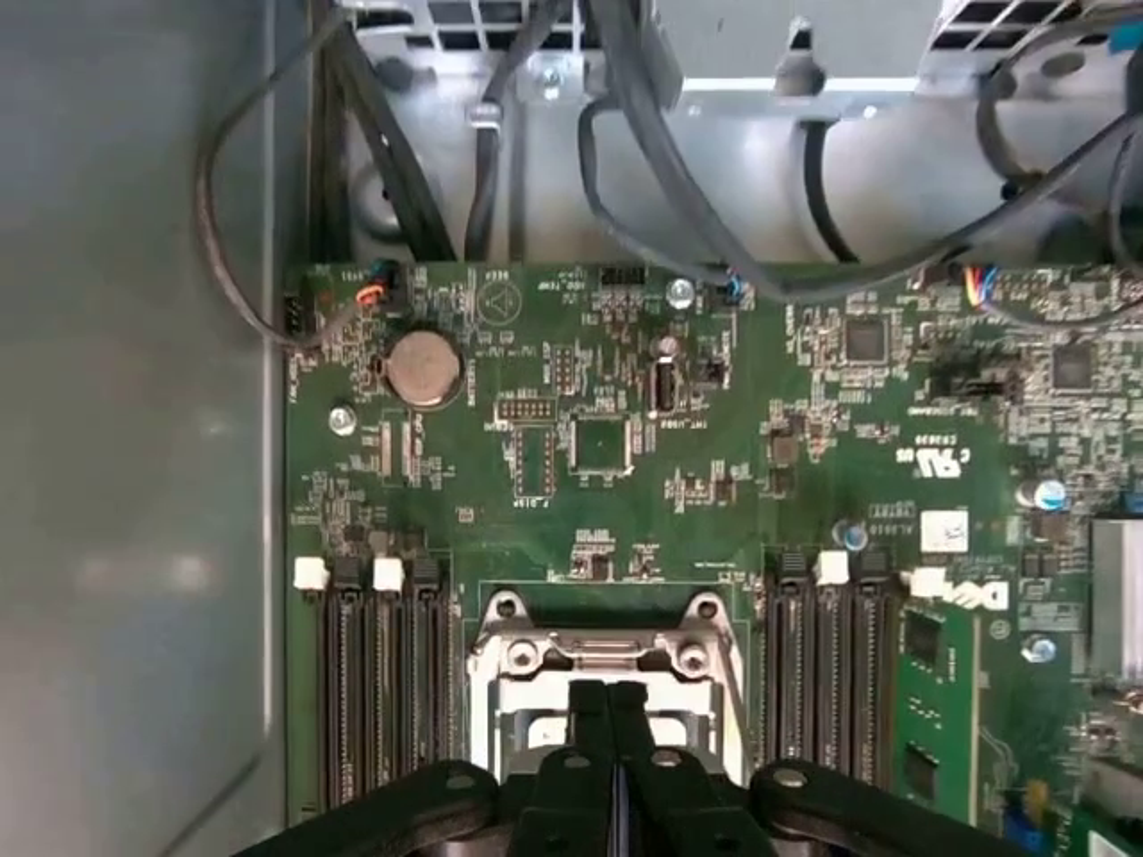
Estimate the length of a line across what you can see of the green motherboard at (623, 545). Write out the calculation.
Physical size ≈ 22.5 cm
Opposite edges: (288, 540), (1089, 554)
Size in pixels = sqrt((1089 - 288)^2 + (554 - 540)^2) = 801 px
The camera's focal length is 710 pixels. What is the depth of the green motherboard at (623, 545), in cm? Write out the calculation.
Distance = focal length * physical size / size in pixels = 710 * 22.5 / 801 = 19.9 cm
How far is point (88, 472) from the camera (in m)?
0.123
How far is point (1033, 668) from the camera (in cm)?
19.6
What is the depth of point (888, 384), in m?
0.197
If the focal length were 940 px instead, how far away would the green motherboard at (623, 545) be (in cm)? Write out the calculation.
Distance = focal length * physical size / size in pixels = 940 * 22.5 / 801 = 26.4 cm
